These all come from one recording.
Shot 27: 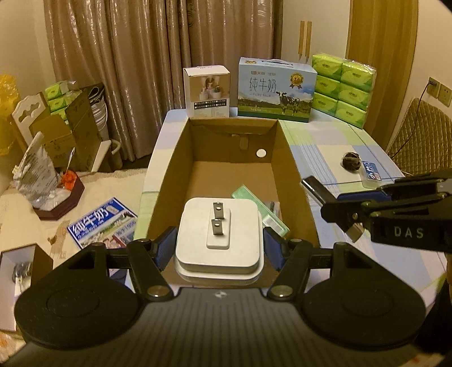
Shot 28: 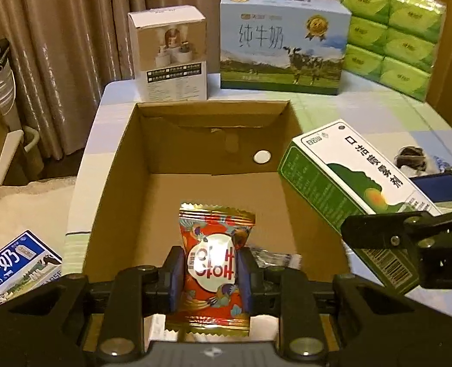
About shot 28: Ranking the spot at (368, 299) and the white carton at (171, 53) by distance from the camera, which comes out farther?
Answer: the white carton at (171, 53)
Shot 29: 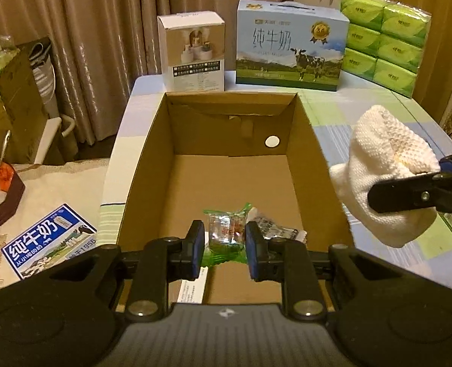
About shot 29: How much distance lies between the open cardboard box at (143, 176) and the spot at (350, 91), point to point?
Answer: approximately 62.0 cm
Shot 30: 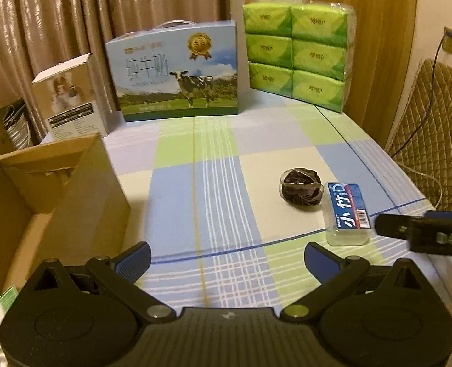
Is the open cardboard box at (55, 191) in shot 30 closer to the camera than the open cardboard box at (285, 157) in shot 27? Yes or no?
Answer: yes
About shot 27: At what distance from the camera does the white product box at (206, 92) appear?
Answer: approximately 62.6 cm
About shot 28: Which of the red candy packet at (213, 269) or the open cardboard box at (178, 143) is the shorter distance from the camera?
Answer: the red candy packet
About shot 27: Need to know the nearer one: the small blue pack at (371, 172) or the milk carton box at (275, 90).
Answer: the small blue pack
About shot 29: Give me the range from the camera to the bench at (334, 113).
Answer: approximately 61.2 cm
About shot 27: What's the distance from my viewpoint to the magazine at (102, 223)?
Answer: approximately 61.0 cm
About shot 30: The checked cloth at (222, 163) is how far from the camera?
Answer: approximately 38.5 cm
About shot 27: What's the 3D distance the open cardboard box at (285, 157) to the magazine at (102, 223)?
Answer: approximately 59.0 cm
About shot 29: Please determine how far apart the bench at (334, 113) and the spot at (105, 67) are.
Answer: approximately 137.4 cm
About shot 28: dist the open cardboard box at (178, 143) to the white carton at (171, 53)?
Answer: approximately 21.5 cm
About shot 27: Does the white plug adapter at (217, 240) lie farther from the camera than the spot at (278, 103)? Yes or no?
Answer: no
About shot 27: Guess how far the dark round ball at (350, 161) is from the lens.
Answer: approximately 50.3 cm
